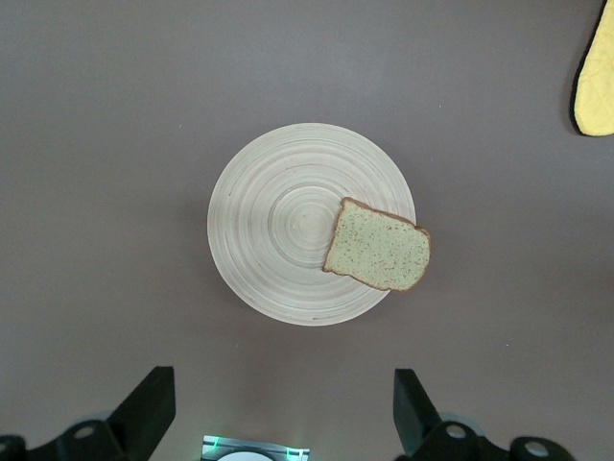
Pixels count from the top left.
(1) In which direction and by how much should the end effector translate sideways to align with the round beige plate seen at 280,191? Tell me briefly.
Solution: 0.034 m to the left, more or less.
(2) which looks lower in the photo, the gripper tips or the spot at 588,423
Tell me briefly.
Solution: The spot at 588,423 is lower in the photo.
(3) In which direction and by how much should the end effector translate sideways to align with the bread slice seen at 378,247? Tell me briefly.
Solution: 0.108 m to the right, more or less.
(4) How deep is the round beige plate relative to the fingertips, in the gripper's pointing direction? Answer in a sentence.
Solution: That'd be 0.394 m.
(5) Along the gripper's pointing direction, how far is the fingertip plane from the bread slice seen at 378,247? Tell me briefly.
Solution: Roughly 0.373 m.
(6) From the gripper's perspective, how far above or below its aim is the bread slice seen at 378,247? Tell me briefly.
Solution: Estimate: 0.012 m up.
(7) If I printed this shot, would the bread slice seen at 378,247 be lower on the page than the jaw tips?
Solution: No.
